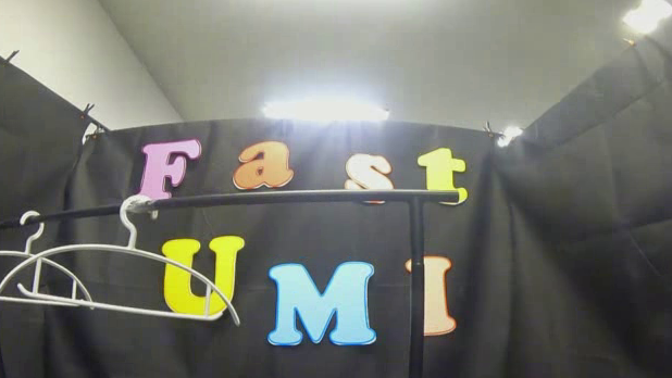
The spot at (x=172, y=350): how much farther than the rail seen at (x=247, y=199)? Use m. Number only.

0.44

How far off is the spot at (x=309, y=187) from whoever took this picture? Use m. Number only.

1.26

